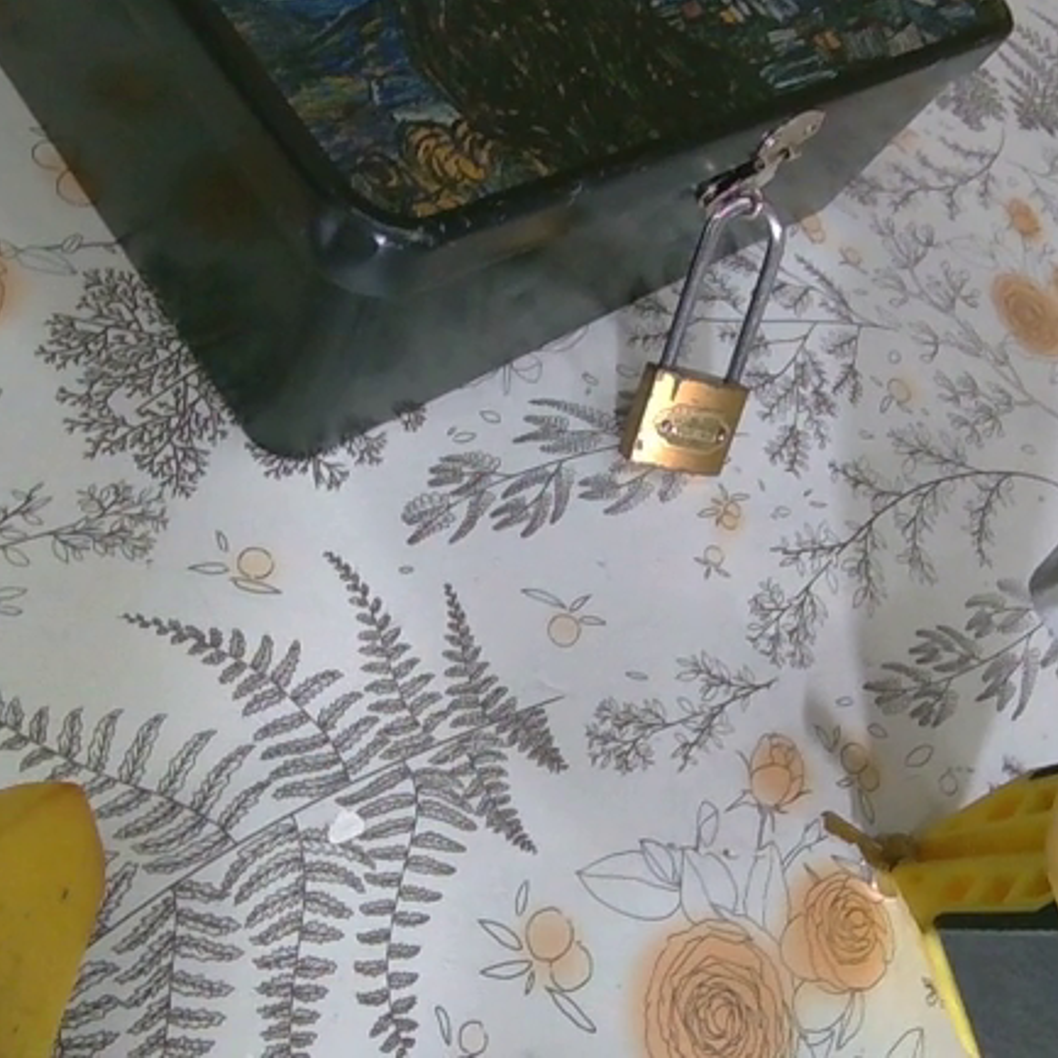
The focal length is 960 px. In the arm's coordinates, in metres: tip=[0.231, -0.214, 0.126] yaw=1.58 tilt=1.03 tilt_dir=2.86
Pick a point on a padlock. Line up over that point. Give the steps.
Padlock: pixel (682, 416)
Going straight down, the gripper lands at: (321, 913)
Error right in the image ≈ 0.077 m
Error up in the image ≈ 0.118 m
Image right, in the arm's axes = (cos(yaw), sin(yaw)) = (cos(1.58), sin(1.58)) = (-0.009, 1.000)
Image up, in the arm's axes = (-sin(yaw), cos(yaw)) = (-1.000, -0.009)
Move = error right × image right + error up × image up = 0.077 × (-0.009, 1.000) + 0.118 × (-1.000, -0.009) = (-0.119, 0.076) m
Goal = tip + move = (0.231, -0.214) + (-0.119, 0.076) = (0.112, -0.138) m
Distance to move = √((-0.119)² + 0.076²) = 0.141 m
Lined up to begin with (within 0.02 m)? 0.141 ≥ 0.02, so no
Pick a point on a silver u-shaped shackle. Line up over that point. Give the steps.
Silver u-shaped shackle: pixel (744, 204)
Going straight down, the gripper lands at: (321, 913)
Error right in the image ≈ 0.073 m
Error up in the image ≈ 0.156 m
Image right, in the arm's axes = (cos(yaw), sin(yaw)) = (cos(1.58), sin(1.58)) = (-0.009, 1.000)
Image up, in the arm's axes = (-sin(yaw), cos(yaw)) = (-1.000, -0.009)
Move = error right × image right + error up × image up = 0.073 × (-0.009, 1.000) + 0.156 × (-1.000, -0.009) = (-0.157, 0.072) m
Goal = tip + move = (0.231, -0.214) + (-0.157, 0.072) = (0.074, -0.142) m
Distance to move = √((-0.157)² + 0.072²) = 0.173 m
Lined up to begin with (within 0.02 m)? 0.173 ≥ 0.02, so no
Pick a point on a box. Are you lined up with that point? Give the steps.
Box: pixel (394, 130)
Going straight down, the gripper lands at: (321, 913)
Error right in the image ≈ -0.020 m (measured in the arm's xy plane; from this camera angle, the point appears right of the landing spot)
Error up in the image ≈ 0.111 m
Image right, in the arm's axes = (cos(yaw), sin(yaw)) = (cos(1.58), sin(1.58)) = (-0.009, 1.000)
Image up, in the arm's axes = (-sin(yaw), cos(yaw)) = (-1.000, -0.009)
Move = error right × image right + error up × image up = -0.020 × (-0.009, 1.000) + 0.111 × (-1.000, -0.009) = (-0.111, -0.021) m
Goal = tip + move = (0.231, -0.214) + (-0.111, -0.021) = (0.120, -0.235) m
Distance to move = √((-0.111)² + (-0.021)²) = 0.113 m
Lined up (within 0.02 m)? 0.113 ≥ 0.02, so no
